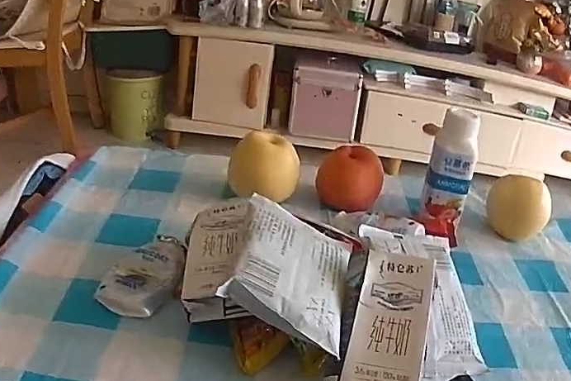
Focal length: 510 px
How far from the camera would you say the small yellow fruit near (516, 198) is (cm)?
51
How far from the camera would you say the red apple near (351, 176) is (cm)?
53
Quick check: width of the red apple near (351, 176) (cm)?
7
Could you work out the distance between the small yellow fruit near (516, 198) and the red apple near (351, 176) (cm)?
20
